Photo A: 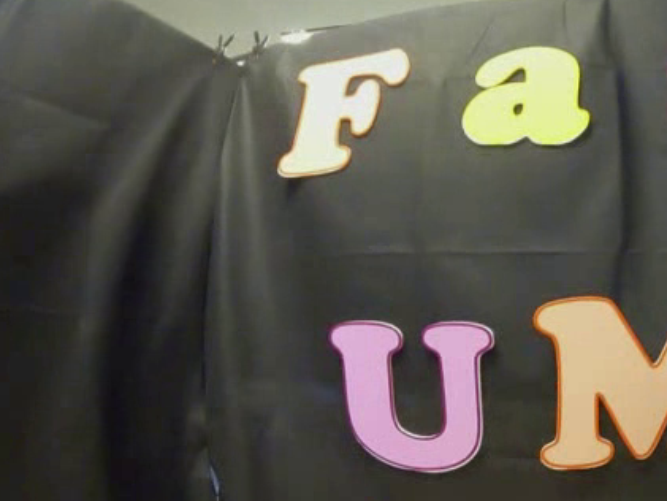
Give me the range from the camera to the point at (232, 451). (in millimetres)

Looking through the camera, the point at (232, 451) is about 1019 millimetres away.

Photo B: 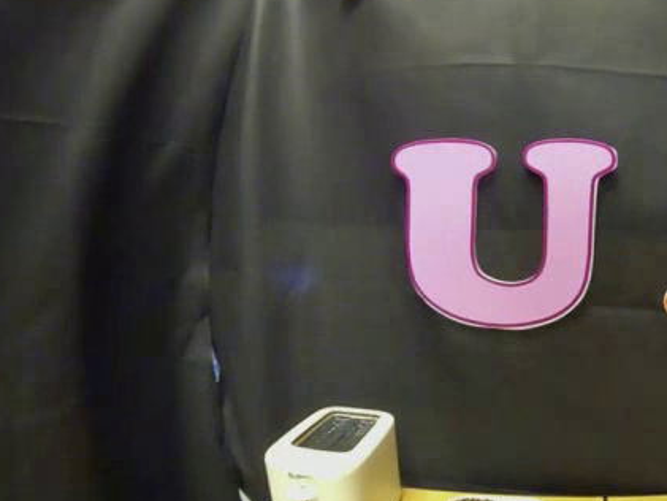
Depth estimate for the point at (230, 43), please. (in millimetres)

From the viewpoint of this photo, the point at (230, 43) is 882 millimetres away.

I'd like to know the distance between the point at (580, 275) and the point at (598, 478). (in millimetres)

Going straight from the point at (580, 275) to the point at (598, 478) covers 370 millimetres.

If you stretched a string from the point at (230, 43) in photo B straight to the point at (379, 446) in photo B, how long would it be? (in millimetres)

The segment joining the point at (230, 43) in photo B and the point at (379, 446) in photo B has a length of 814 millimetres.

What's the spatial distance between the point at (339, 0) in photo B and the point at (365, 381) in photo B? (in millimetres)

As the crow flies, the point at (339, 0) in photo B to the point at (365, 381) in photo B is 721 millimetres.

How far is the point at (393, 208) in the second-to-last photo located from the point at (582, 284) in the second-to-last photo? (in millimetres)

The point at (582, 284) in the second-to-last photo lies at a distance from the point at (393, 208) in the second-to-last photo of about 366 millimetres.

